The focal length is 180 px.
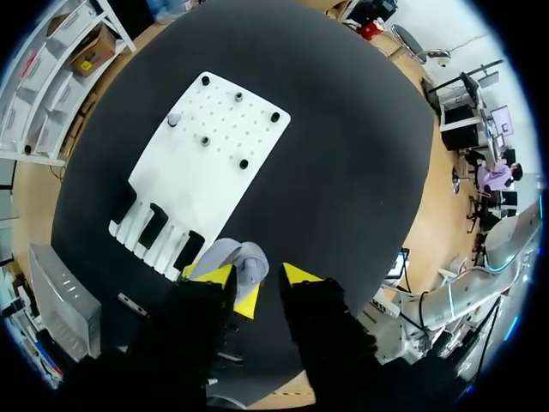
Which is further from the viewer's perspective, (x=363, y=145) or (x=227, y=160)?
(x=363, y=145)

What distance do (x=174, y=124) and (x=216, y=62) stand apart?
0.428 feet

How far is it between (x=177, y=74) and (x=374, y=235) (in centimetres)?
43.4

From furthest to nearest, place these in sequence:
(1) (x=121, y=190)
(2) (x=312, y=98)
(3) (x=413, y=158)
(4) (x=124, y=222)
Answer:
1. (3) (x=413, y=158)
2. (2) (x=312, y=98)
3. (4) (x=124, y=222)
4. (1) (x=121, y=190)

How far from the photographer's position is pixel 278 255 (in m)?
0.251

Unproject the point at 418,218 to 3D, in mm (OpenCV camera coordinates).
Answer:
(1206, 145, 1030)

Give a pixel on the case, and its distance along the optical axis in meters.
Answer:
(244,258), 0.104 meters

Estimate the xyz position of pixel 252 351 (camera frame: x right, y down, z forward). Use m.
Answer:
(-0.020, 0.281, 0.249)

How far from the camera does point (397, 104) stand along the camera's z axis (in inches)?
11.02

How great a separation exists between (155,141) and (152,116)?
0.158 ft

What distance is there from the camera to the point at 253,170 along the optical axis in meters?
0.238

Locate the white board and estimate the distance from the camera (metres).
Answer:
[215,164], 0.230 metres

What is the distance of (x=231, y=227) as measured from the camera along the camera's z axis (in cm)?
24.1

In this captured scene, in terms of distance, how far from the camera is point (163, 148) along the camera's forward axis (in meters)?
0.218

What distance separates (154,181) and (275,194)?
170mm

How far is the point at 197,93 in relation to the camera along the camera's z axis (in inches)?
8.67

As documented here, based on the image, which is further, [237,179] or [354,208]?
[354,208]

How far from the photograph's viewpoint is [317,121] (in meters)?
0.252

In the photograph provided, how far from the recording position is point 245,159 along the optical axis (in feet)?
0.747
